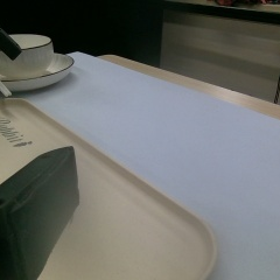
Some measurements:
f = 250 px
### Is the spot at pixel (43, 48) farther from the camera than the tray @ (99, 204)? Return a boolean.
True

### In this picture, how far from the camera is the spot at pixel (189, 169)? [inches] Round it.
11 inches

### If I'm looking through this camera, how far away is the spot at pixel (220, 159)? [inches] Round it.
11 inches

### How far would I have to move to get from the spot at pixel (226, 162) to the tray @ (99, 204) in a straight line? [inches] Round it.
6 inches

### If I'm looking through this camera, how far away is the spot at pixel (149, 100)? [inches] Round it.
16 inches

### I'd like the distance from the camera to the spot at pixel (226, 162). [inches] Round it.
11 inches

### Work out how far the spot at pixel (149, 100) is from the spot at pixel (40, 41). [inches] Round it.
10 inches

### As seen in the photo, which lies farther from the camera: the spot at pixel (40, 41) or the spot at pixel (249, 229)?
The spot at pixel (40, 41)

